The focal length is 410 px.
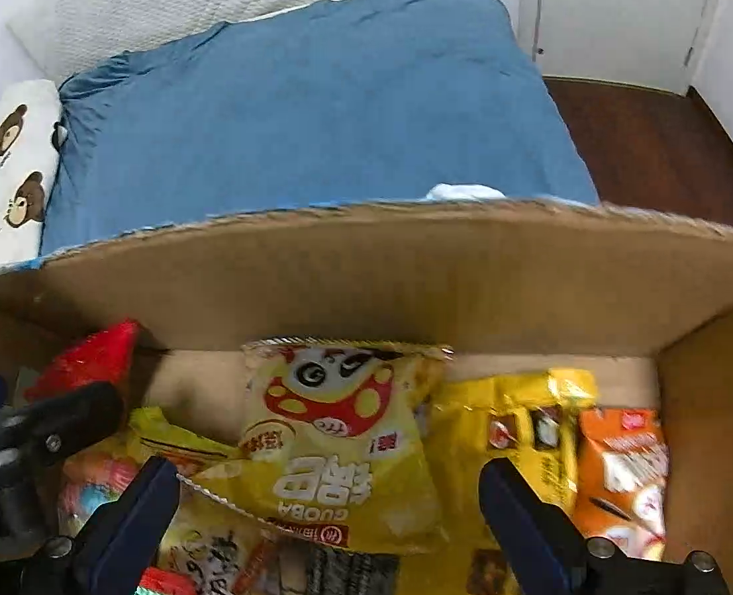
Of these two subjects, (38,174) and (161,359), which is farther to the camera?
(38,174)

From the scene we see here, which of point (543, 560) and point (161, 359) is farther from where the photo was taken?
point (161, 359)

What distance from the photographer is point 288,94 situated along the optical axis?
77.6cm

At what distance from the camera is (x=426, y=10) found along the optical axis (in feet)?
2.731

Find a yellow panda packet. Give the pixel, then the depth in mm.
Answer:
(344, 443), 138 mm

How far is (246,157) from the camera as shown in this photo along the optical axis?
721 millimetres

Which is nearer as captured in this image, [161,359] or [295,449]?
[295,449]

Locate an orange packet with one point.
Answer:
[622, 476]

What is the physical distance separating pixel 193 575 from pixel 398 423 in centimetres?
9.9

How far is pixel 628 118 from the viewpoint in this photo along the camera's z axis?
121.9 centimetres

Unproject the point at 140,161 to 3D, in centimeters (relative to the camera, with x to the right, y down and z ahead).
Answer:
(-49.5, -32.4, 78.6)

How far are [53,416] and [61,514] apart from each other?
0.114 metres

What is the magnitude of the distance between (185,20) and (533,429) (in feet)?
4.482

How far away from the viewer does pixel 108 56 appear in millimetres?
994

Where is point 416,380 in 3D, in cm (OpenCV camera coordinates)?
(1.8, 2.9, 14.4)

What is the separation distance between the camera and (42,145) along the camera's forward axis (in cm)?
79.0

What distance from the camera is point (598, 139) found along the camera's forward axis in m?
1.200

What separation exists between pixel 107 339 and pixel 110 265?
0.069 metres

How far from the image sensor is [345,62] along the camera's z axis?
0.789m
